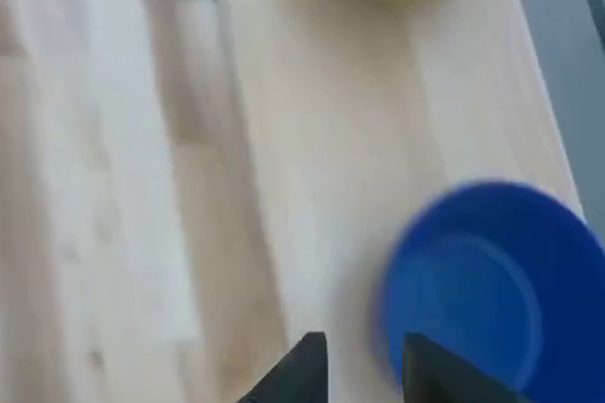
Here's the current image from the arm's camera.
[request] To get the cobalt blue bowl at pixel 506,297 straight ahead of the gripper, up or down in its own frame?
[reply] Down
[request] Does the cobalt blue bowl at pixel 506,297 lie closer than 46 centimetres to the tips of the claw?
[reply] Yes
